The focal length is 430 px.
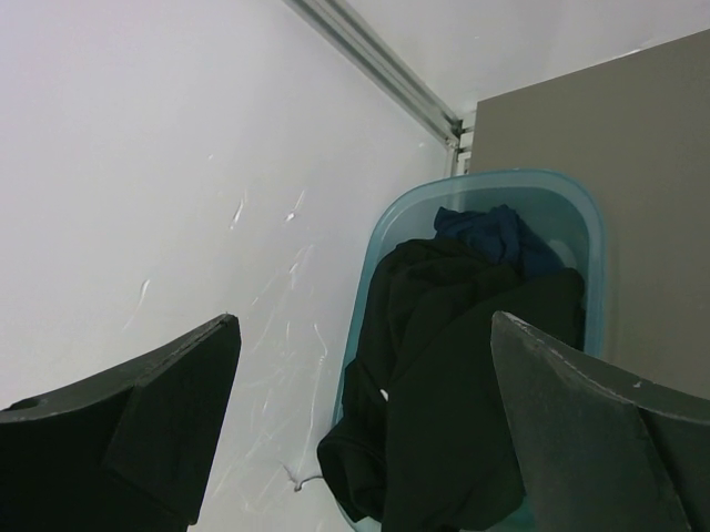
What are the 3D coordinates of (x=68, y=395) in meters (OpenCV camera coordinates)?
(-0.054, 0.024, 0.079)

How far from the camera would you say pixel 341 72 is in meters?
0.48

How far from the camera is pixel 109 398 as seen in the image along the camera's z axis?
0.251ft

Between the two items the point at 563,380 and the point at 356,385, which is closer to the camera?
the point at 563,380

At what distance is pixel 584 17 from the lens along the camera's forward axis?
1.365 feet

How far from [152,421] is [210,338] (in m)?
0.04

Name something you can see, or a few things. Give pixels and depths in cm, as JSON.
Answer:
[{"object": "tub", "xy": [477, 183], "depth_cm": 43.4}]

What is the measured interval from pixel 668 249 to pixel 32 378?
49.7 cm

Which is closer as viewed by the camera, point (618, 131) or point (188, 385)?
point (188, 385)

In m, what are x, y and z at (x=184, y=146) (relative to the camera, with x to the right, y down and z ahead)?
(-0.144, -0.098, 0.352)

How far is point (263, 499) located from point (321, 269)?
22.7 centimetres

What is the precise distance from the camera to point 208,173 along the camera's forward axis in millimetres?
366

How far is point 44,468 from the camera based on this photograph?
2.37 inches

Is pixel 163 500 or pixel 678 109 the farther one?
pixel 678 109

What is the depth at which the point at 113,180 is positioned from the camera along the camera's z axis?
313mm

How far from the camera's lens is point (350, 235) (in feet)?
1.61

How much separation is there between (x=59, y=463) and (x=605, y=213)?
18.11 inches

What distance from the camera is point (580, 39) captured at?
0.44m
